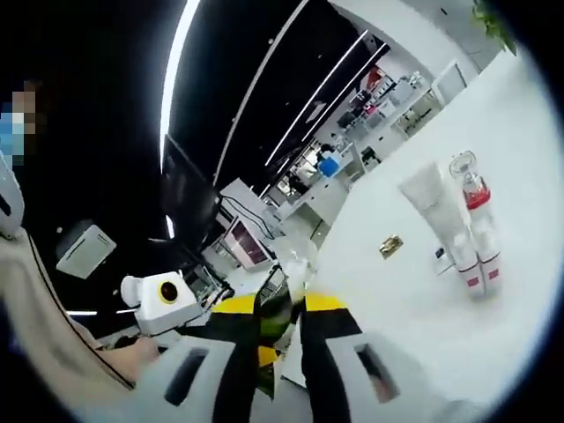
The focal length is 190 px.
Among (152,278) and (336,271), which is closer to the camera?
(152,278)

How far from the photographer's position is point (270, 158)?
5.190m

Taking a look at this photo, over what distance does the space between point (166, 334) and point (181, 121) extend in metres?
2.703

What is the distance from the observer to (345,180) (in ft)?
9.019

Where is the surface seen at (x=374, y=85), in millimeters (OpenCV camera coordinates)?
(2557, -3381, 3655)

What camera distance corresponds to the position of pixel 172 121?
194.6cm

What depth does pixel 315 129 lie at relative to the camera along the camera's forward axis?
204.24 inches

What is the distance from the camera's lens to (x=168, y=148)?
23.58 inches

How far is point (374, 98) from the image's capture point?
3.667 m

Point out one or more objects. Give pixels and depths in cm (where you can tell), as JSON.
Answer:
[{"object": "red band", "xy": [478, 200]}, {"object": "small gold packet", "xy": [389, 244], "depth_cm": 41.8}, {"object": "white tube", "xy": [436, 211], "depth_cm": 16.4}, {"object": "sachet", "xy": [280, 304]}]

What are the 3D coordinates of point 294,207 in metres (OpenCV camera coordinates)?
(0.301, -0.081, 3.749)

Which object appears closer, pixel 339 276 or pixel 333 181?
pixel 339 276

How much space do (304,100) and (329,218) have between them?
3.196m

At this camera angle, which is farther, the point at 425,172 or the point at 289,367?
the point at 289,367

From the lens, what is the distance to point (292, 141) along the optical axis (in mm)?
5333

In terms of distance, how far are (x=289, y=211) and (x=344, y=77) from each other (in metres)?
4.383

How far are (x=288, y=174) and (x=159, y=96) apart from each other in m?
4.239

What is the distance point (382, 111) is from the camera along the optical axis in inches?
89.16
